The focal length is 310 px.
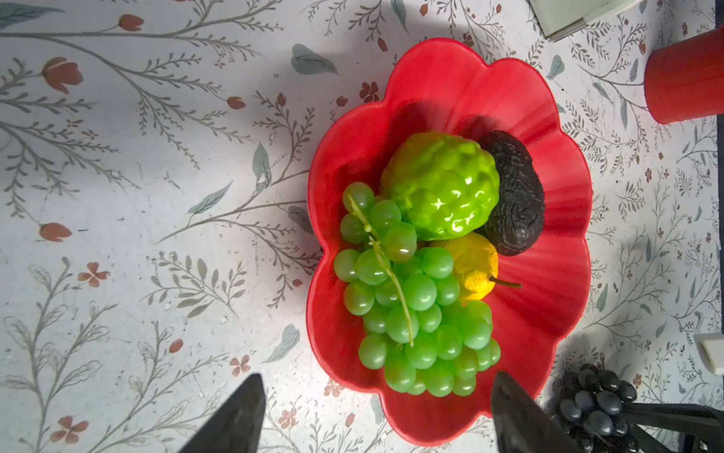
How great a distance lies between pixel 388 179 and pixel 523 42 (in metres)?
0.213

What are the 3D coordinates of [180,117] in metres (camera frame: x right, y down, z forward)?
(-0.104, -0.059, 0.182)

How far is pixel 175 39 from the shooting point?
0.179 meters

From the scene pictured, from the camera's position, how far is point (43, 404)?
0.169 m

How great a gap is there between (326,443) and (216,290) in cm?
13.1

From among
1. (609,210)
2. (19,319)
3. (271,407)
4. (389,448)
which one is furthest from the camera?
(609,210)

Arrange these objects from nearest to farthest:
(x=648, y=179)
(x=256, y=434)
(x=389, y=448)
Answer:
1. (x=256, y=434)
2. (x=389, y=448)
3. (x=648, y=179)

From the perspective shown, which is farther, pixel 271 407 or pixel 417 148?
pixel 271 407

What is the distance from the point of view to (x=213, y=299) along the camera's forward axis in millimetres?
196

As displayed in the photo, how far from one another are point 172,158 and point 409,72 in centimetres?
14.7

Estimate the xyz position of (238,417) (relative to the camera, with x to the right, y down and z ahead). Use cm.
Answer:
(-3.0, 4.4, 8.0)

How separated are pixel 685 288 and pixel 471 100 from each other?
470 millimetres

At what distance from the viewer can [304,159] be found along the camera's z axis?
0.211 m

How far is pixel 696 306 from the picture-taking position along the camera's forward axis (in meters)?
0.450

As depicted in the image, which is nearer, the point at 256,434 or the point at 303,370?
the point at 256,434

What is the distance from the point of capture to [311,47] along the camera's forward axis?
20.8 cm

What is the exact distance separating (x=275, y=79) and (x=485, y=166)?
0.468 ft

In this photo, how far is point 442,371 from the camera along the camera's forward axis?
0.183 meters

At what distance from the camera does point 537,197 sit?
0.224 meters

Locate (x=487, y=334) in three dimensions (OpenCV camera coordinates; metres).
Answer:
(0.075, 0.059, 0.183)

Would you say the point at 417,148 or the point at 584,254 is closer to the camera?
the point at 417,148

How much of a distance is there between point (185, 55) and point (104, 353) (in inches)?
6.31

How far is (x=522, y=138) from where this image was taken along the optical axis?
25.3 cm
